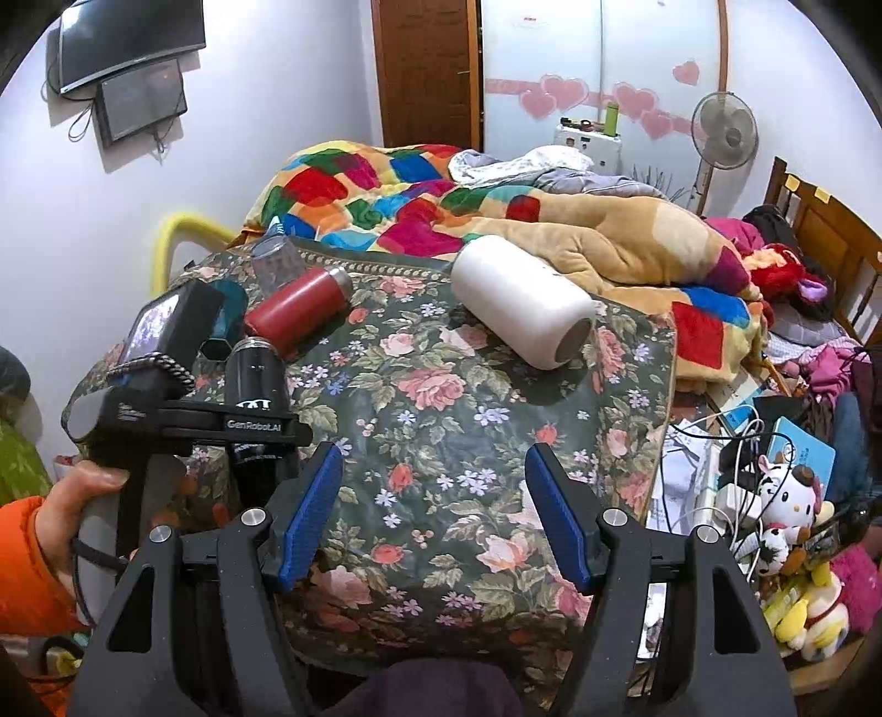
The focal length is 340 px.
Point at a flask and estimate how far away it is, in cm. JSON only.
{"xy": [259, 381], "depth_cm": 24.8}
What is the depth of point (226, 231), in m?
1.31
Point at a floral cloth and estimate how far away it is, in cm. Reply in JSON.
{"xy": [458, 442], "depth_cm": 27.3}
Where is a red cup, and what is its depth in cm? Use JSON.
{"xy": [298, 312], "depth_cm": 33.3}
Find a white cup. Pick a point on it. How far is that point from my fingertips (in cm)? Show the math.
Where the fingertips would meet: pixel (433, 459), depth ≈ 12.9 cm
White cup: pixel (524, 304), depth ≈ 27.4 cm
Ahead = object depth - fingertip depth = 27.4 - 12.9 = 14.5 cm
Right of the fingertips ≈ 7.7 cm
Down from the fingertips ≈ -8.7 cm
Straight-line distance = √(ahead² + right² + down²) = √(14.5² + 7.7² + (-8.7)²) = 18.6 cm
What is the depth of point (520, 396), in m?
0.30
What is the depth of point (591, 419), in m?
0.28
